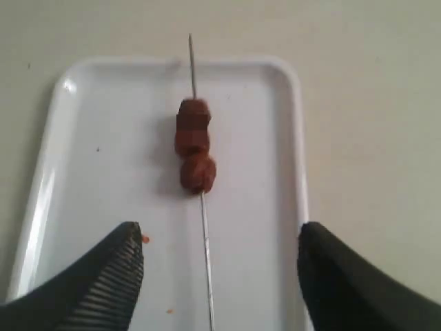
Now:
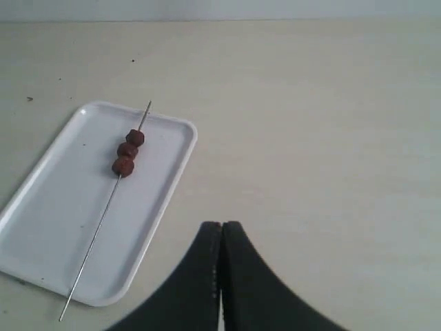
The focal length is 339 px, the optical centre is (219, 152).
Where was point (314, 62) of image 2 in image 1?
out of view
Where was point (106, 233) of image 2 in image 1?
[227, 303]
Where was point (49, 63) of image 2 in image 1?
out of view
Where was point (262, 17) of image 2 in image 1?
out of view
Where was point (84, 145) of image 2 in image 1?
[99, 147]
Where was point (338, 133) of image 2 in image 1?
out of view
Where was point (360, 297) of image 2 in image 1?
out of view
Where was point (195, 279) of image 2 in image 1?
on the gripper
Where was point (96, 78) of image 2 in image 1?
[58, 21]
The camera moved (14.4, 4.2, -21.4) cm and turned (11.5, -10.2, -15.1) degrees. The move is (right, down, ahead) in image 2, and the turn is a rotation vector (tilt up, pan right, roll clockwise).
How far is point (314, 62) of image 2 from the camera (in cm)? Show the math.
Same point in image 1: out of view, so can't triangulate
Depth by eye: about 54.5 cm
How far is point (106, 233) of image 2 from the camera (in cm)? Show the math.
Same point in image 1: (227, 303)
Lens distortion: small
With the camera's turn undone = (227, 303) rotated by (-11.5, 10.2, 15.1) degrees = (237, 400)
Parallax in y = 400 - 233 = 167 px
Pixels from centre = 400 - 152 = 248 px
Depth = (focal length * move down - pixels from centre * move ahead) / parallax = (339 * 4.2 - 248 * (-21.4)) / 167 = (1423.8 - (-5307.2)) / 167 = 6731 / 167 = 40.3 cm
